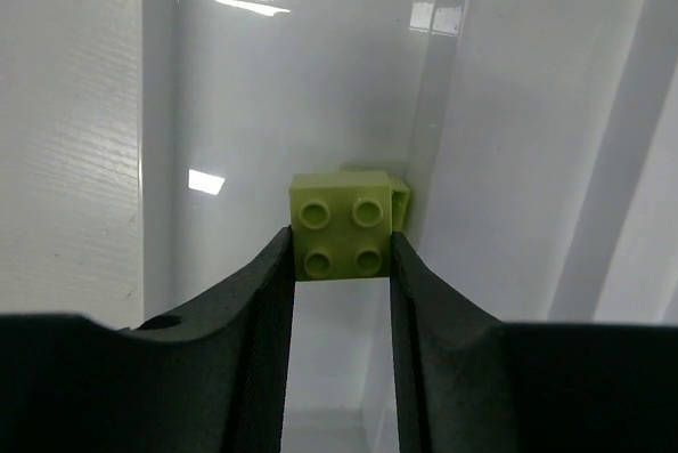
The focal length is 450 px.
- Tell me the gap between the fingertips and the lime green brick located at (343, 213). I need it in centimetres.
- roughly 1.6 centimetres
